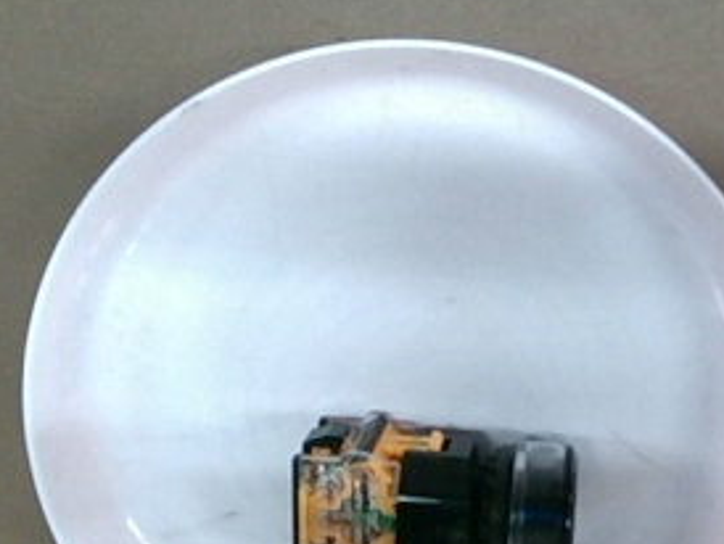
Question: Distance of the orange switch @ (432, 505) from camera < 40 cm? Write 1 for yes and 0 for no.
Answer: 1

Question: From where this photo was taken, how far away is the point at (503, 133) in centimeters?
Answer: Close to 24.0 cm.

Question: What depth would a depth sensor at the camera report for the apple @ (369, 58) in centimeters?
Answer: This photo doesn't show any apple.

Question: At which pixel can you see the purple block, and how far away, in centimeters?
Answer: No purple block in view, so I can't say.

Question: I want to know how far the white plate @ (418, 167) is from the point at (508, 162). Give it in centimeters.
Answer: The distance is about 2.1 cm.

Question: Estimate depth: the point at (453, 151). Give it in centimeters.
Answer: 24.4 cm, roughly.

